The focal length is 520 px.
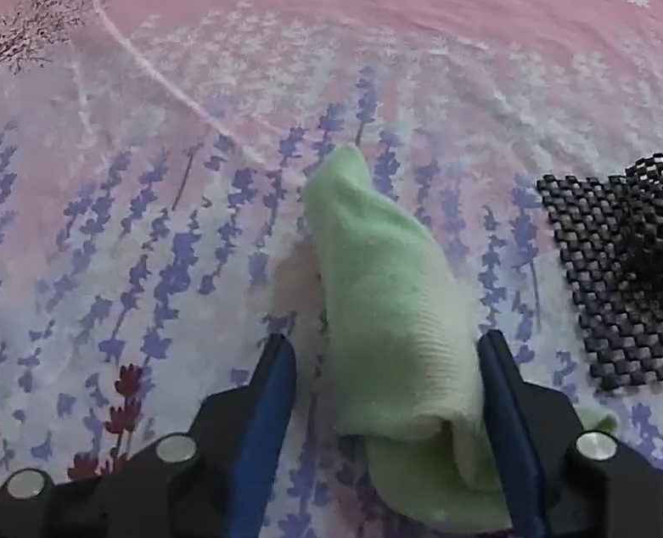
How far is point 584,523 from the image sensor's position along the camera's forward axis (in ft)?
0.20

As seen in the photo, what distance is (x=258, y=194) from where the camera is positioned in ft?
0.53

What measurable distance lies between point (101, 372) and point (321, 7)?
194 mm

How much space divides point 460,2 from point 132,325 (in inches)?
8.53

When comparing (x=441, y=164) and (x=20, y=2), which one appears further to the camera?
(x=20, y=2)

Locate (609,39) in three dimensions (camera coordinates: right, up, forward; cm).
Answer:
(14.0, 11.6, 22.0)

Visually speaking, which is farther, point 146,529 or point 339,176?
point 339,176

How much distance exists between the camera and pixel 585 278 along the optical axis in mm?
141

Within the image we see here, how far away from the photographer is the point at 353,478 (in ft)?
0.37

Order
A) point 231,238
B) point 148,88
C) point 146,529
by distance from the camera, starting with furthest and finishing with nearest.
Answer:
point 148,88, point 231,238, point 146,529

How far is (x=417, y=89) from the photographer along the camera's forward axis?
0.19 m

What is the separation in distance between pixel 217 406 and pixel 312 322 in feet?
0.17

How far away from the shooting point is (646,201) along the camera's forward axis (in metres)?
0.14

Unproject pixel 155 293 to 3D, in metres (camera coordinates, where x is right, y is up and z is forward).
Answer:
(-0.050, -0.007, 0.143)

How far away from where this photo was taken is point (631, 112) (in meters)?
0.19

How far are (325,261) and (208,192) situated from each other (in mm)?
63

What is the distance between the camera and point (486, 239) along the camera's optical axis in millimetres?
151

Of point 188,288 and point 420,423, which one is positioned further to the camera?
point 188,288

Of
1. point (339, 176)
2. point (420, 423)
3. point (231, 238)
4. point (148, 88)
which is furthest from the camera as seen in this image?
point (148, 88)

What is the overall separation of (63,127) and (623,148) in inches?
8.73

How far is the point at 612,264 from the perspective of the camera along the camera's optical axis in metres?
0.14

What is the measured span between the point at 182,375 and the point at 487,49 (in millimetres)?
183

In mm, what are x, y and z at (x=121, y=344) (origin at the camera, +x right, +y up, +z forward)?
(-57, -21, 134)
